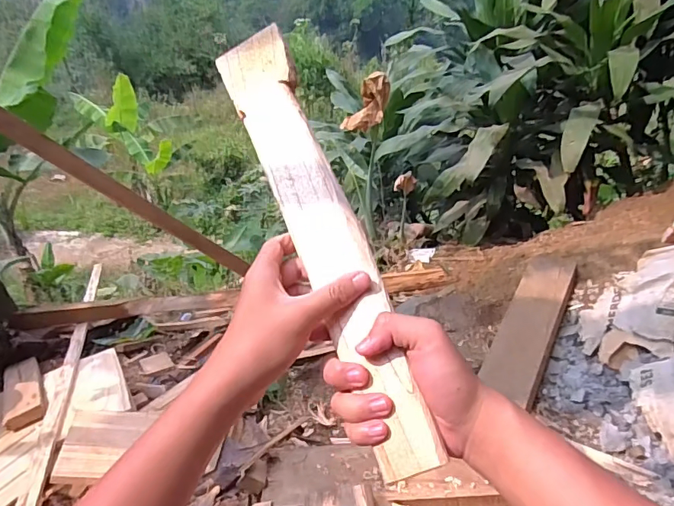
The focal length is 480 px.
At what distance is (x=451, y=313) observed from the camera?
129.9 centimetres

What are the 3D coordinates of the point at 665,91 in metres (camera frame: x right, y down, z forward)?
(1.132, -0.556, 1.654)

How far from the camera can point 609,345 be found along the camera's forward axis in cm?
106.5

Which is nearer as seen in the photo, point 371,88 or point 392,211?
point 371,88

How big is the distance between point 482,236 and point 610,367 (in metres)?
1.031

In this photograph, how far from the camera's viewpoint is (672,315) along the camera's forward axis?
98.4cm

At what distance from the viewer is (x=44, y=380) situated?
1202 millimetres

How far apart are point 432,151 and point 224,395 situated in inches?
87.84

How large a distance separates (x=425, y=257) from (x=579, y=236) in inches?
21.27

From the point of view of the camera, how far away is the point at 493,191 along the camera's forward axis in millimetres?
2004

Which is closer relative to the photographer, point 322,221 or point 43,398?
point 322,221

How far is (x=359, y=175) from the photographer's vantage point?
74.39 inches

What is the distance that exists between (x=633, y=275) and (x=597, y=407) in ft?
1.134

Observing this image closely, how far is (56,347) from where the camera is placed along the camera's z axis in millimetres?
1356

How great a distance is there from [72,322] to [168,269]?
0.883 m

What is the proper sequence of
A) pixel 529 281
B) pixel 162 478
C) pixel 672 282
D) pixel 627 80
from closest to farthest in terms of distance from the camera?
pixel 162 478
pixel 672 282
pixel 529 281
pixel 627 80

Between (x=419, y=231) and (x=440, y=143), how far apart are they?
1.794 feet

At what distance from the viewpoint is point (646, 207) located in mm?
1652

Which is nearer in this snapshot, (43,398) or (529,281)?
(43,398)

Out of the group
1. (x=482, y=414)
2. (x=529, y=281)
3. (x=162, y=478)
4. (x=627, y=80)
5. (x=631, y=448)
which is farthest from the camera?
(x=627, y=80)

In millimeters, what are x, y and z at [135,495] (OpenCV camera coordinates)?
(-121, 146, 289)

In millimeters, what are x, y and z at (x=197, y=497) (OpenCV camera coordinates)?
(-252, 443, 868)

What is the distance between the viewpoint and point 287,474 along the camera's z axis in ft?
3.021
